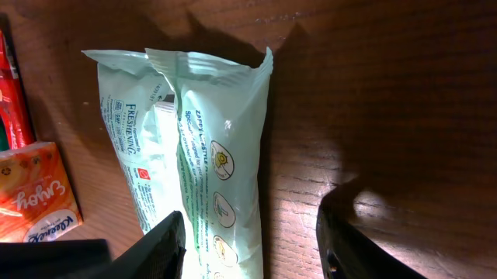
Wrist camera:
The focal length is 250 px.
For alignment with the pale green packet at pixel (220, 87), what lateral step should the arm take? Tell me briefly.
Roughly 0.3 inches left.
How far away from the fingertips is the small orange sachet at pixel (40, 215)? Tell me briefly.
The fingertips are 6.7 inches from the small orange sachet.
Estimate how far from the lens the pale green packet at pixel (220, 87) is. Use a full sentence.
The camera is 3.1 inches from the pale green packet at pixel (220, 87).
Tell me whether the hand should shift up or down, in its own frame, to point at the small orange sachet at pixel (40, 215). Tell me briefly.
Go down.
